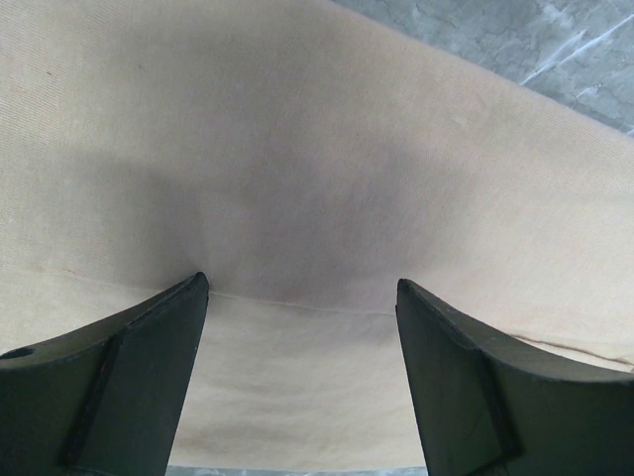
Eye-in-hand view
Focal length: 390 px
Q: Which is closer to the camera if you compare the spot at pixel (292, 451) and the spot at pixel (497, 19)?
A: the spot at pixel (497, 19)
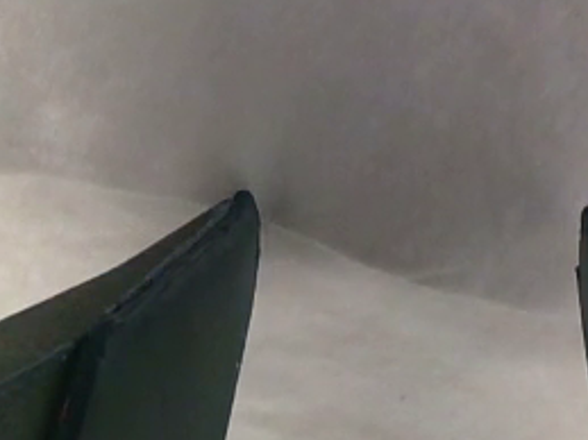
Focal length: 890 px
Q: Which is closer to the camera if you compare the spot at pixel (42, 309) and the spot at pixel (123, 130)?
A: the spot at pixel (42, 309)
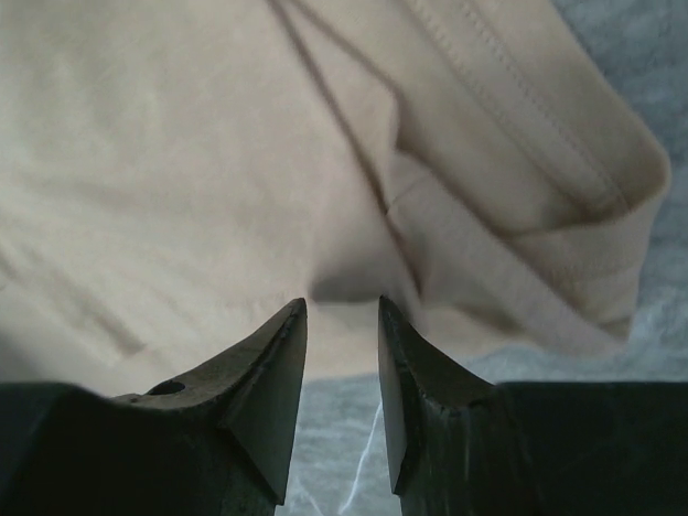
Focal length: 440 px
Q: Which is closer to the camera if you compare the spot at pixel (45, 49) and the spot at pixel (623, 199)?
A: the spot at pixel (623, 199)
